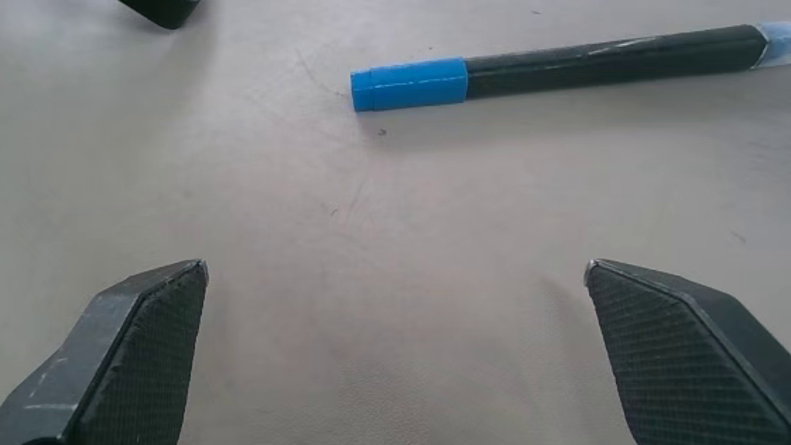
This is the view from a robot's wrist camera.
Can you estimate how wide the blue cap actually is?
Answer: 0.5 inches.
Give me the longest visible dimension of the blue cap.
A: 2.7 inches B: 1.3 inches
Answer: B
